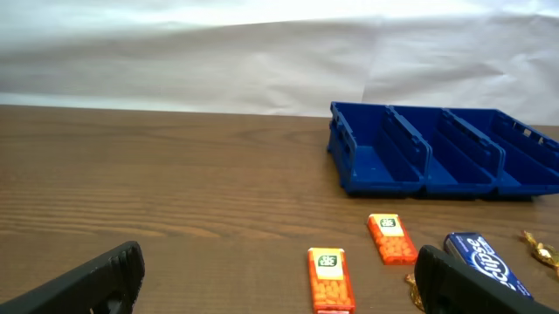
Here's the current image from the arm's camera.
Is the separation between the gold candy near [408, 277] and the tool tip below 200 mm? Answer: no
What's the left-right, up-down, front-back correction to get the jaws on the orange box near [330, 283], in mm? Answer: 47 mm to the right; 153 mm down; 119 mm forward
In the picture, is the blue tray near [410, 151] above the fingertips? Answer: yes
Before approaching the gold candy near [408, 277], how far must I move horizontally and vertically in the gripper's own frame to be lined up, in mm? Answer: 131 mm to the right; 168 mm down
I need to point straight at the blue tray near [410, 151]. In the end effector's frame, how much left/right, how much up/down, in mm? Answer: 173 mm to the right; 94 mm down
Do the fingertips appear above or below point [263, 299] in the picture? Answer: above
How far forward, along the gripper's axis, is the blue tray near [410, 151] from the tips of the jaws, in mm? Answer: 297 mm
